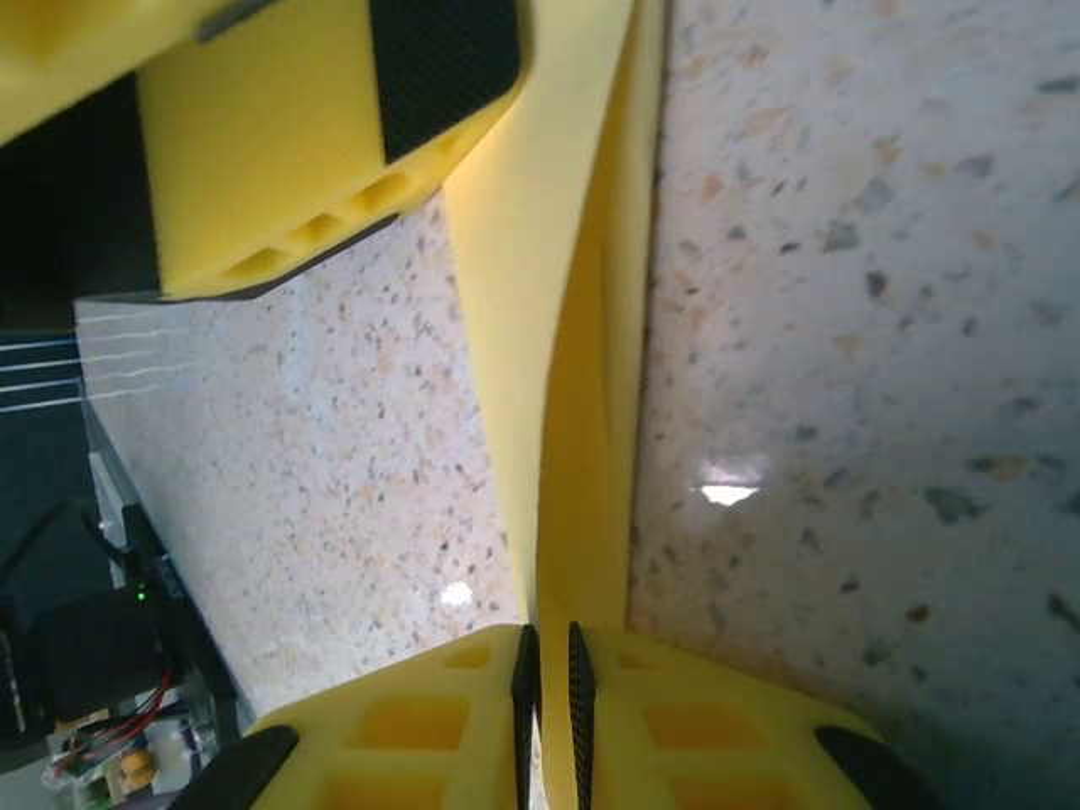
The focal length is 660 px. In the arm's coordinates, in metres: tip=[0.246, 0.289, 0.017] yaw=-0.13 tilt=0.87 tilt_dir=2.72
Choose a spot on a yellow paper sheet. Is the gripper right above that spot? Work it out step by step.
Yellow paper sheet: pixel (549, 201)
Where the gripper would land: (565, 650)
Gap right in the image ≈ -0.006 m
Gap up in the image ≈ 0.062 m
Image right, in the arm's axes = (cos(yaw), sin(yaw)) = (cos(-0.13), sin(-0.13)) = (0.992, -0.130)
Image up, in the arm's axes = (-sin(yaw), cos(yaw)) = (0.130, 0.992)
Move = gap right × image right + gap up × image up = -0.006 × (0.992, -0.130) + 0.062 × (0.130, 0.992) = (0.002, 0.062) m
Goal = tip + move = (0.246, 0.289) + (0.002, 0.062) = (0.248, 0.351) m
Length of the move = √(0.002² + 0.062²) = 0.062 m
Lined up (within 0.02 m)? 0.062 ≥ 0.02, so no
